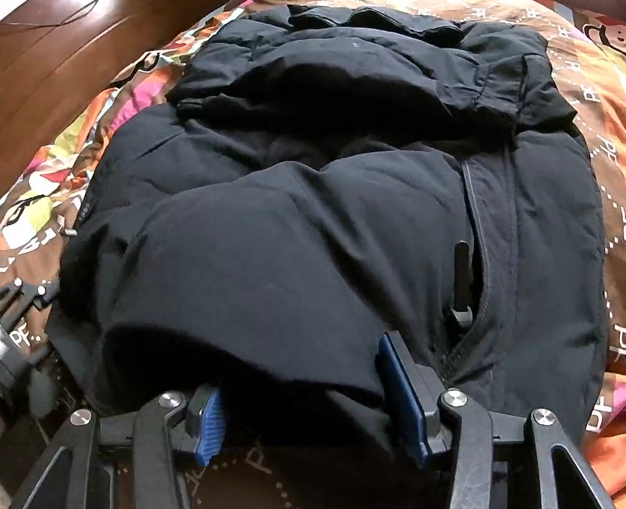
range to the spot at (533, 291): 7 in
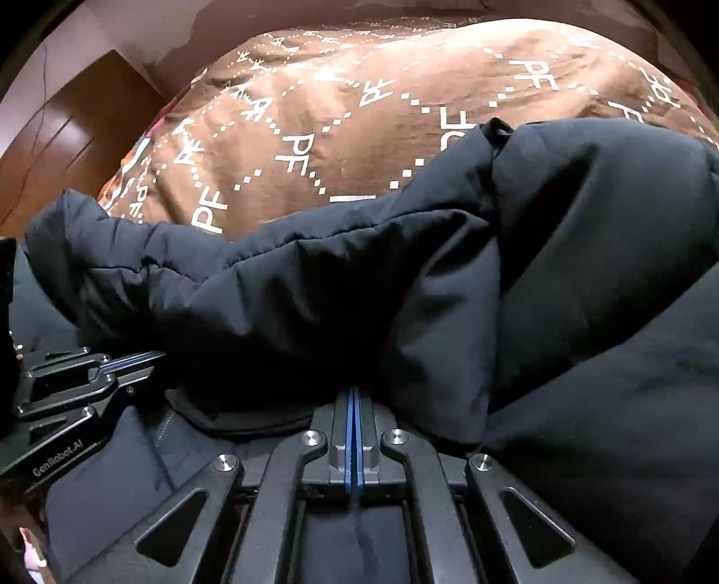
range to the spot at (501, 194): 3 in
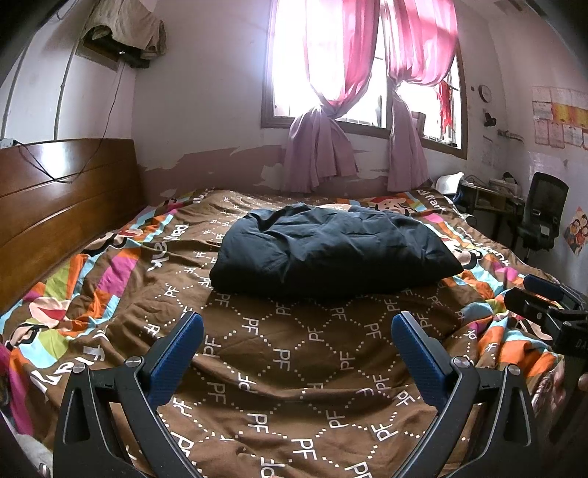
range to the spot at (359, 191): 58 in
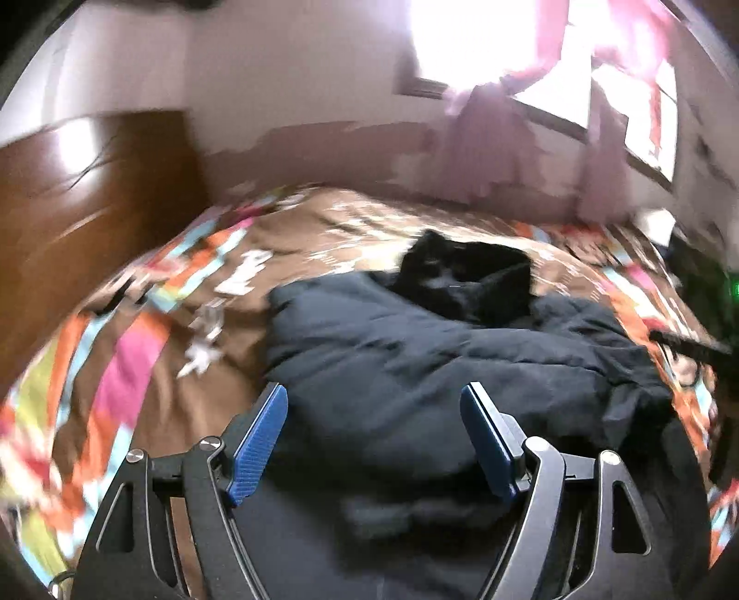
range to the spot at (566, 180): 38 in
